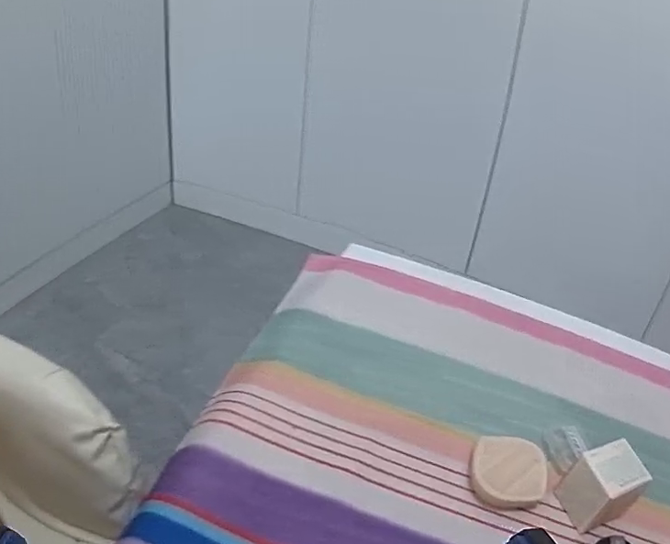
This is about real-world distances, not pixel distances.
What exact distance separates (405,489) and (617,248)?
100.3 cm

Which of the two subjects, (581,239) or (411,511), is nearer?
(411,511)

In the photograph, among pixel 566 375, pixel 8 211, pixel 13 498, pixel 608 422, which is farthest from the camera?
pixel 8 211

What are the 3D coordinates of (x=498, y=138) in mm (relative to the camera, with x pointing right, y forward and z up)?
(363, 1192, 301)

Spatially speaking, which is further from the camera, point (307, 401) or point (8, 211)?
point (8, 211)

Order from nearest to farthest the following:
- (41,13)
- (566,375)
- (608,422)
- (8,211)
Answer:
(608,422), (566,375), (41,13), (8,211)

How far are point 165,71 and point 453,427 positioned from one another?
1.361m

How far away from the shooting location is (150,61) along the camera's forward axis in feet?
4.612

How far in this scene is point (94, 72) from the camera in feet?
4.050

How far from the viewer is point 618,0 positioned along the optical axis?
3.053 feet

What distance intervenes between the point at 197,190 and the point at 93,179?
1.165ft

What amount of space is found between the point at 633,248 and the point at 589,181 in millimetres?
180

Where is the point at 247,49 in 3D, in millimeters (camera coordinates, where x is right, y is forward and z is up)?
(-205, 1353, 574)

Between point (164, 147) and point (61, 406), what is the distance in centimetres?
136.8

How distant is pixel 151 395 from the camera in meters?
1.042

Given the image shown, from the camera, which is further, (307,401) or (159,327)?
(159,327)

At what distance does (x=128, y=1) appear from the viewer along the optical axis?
1248 millimetres

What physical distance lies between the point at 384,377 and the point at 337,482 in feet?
0.408

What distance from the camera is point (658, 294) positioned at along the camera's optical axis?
116.1 cm

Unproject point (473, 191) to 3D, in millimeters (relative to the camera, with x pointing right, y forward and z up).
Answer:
(321, 1281, 193)

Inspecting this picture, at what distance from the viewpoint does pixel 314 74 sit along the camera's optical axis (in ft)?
4.300

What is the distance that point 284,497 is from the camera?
0.373m

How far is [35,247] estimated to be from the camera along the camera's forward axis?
123.9cm
